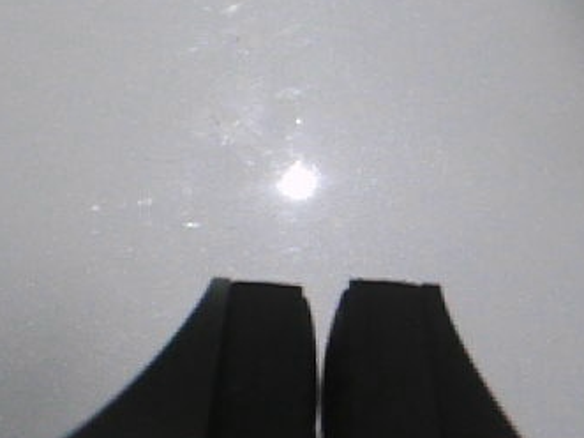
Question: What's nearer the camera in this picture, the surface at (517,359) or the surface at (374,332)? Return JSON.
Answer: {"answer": "surface at (374,332)"}

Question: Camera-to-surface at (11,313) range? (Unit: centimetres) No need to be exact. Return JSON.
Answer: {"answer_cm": 32}

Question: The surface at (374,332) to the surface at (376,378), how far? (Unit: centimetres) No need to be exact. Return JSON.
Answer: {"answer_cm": 1}

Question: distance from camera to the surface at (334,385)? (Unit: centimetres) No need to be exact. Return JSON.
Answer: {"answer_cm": 10}

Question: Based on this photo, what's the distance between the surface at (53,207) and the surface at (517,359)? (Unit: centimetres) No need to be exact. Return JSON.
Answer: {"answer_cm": 18}

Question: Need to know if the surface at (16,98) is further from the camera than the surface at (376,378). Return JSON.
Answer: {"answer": true}

